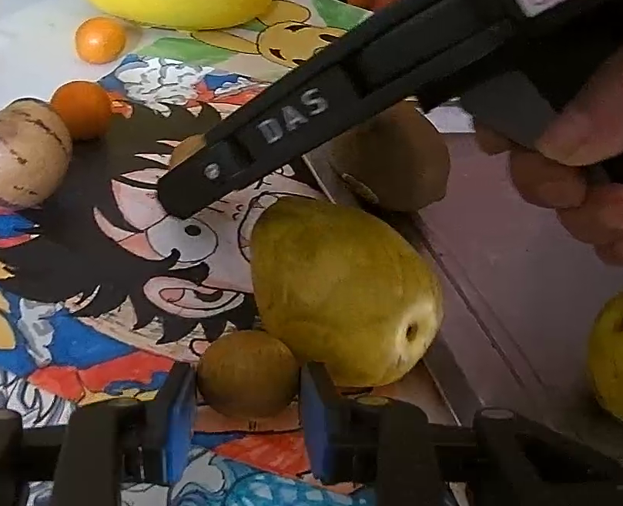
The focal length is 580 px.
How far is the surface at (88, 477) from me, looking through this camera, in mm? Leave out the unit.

72

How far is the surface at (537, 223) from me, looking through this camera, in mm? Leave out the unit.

296

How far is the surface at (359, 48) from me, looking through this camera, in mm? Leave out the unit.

125

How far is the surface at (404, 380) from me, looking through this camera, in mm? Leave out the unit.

194

